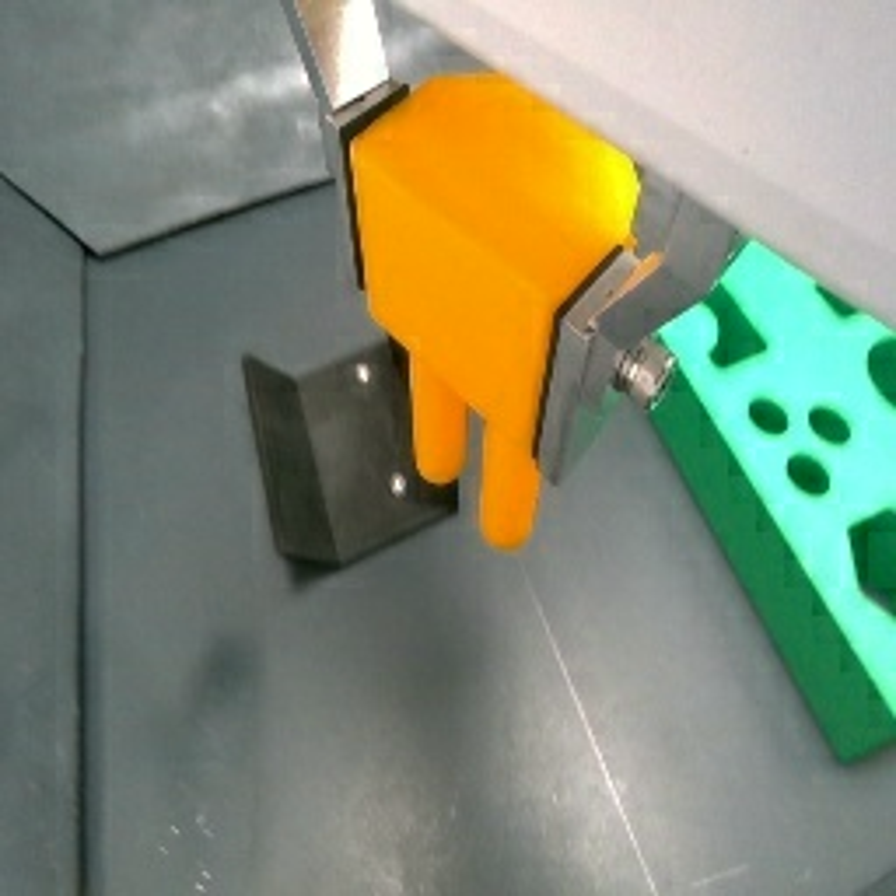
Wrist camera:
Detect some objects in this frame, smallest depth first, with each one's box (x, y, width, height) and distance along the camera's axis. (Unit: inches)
1. green shape sorting board: [651, 242, 245, 518]; 12.2 in
2. black metal bracket: [245, 343, 213, 224]; 13.7 in

